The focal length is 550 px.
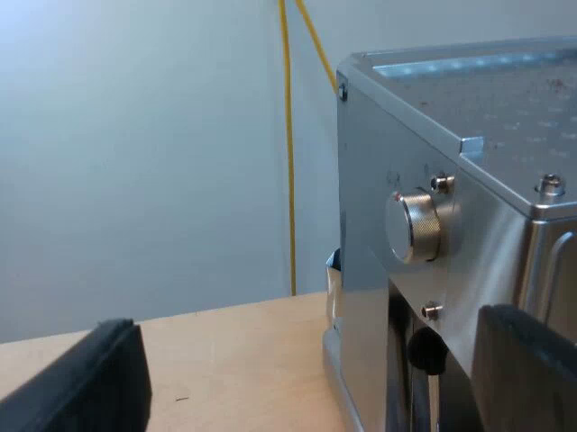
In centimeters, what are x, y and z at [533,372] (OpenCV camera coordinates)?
(4.0, 2.4, 9.4)

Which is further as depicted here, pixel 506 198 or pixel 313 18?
pixel 313 18

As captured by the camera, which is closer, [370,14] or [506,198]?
[506,198]

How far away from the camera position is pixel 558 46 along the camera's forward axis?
38.4 cm

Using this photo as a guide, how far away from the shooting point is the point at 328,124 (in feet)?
3.57

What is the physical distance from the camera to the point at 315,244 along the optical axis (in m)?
1.21

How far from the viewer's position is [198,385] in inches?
22.08

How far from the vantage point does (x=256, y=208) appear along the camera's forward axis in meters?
1.14

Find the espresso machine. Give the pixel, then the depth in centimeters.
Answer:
[478,117], 27.1 centimeters

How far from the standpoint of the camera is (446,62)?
0.37 meters

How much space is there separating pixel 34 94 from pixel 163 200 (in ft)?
0.95

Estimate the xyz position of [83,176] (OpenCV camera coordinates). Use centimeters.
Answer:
(-39.9, -10.0, 103.3)

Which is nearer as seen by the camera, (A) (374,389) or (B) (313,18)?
(A) (374,389)

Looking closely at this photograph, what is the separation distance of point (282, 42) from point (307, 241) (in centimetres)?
41.9

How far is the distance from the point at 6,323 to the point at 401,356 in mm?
1030

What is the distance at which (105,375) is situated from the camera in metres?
0.10

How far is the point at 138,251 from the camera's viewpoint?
112.3cm

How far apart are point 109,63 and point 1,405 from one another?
0.97m

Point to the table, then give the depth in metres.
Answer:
[225, 360], 0.591 metres
